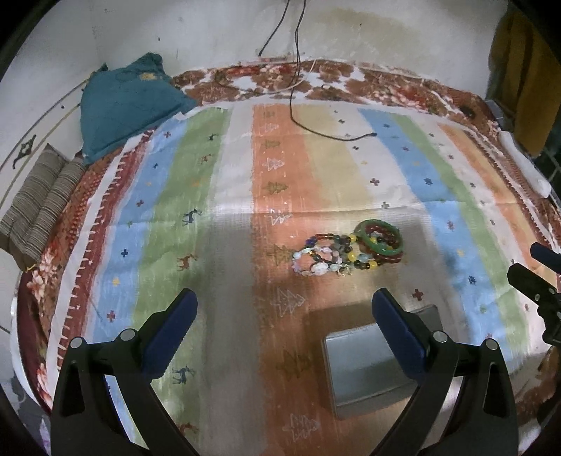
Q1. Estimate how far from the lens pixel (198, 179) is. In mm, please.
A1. 380mm

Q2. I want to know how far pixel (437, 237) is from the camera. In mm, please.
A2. 315mm

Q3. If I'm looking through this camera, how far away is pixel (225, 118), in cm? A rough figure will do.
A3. 51cm

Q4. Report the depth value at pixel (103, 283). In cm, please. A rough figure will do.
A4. 26cm

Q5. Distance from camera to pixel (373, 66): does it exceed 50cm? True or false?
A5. true

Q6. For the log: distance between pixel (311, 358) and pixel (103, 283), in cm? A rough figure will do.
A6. 34cm

